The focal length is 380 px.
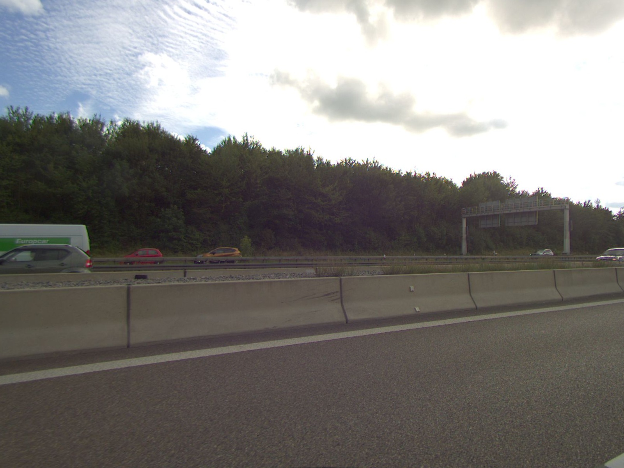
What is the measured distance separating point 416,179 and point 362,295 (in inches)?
2422

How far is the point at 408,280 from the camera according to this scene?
7.93 metres

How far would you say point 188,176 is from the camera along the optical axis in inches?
2175

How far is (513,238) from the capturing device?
76940 mm

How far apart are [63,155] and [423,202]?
55.1 meters

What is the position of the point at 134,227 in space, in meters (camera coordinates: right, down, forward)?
(-21.70, -0.78, 48.09)

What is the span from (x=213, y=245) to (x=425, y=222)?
3754 cm

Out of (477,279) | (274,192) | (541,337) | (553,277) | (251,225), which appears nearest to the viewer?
(541,337)

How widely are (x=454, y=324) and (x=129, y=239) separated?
14637mm

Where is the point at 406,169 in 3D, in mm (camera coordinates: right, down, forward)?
(17169, -11194, 68644)

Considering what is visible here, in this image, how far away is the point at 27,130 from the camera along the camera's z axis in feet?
143

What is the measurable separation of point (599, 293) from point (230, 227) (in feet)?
141

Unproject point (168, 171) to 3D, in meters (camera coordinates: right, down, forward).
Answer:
(-17.93, -7.54, 48.99)

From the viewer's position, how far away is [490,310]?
8094 millimetres

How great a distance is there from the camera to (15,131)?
42.3 m

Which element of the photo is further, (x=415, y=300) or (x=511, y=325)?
(x=415, y=300)

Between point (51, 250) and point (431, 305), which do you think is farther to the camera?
point (51, 250)

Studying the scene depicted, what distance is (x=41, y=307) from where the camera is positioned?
4.97 meters

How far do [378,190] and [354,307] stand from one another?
57.1 meters

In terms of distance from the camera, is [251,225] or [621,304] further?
[251,225]

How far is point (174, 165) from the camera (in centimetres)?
4877

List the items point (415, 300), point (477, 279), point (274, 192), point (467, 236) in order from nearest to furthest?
1. point (415, 300)
2. point (477, 279)
3. point (274, 192)
4. point (467, 236)

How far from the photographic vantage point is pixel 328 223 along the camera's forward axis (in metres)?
65.4
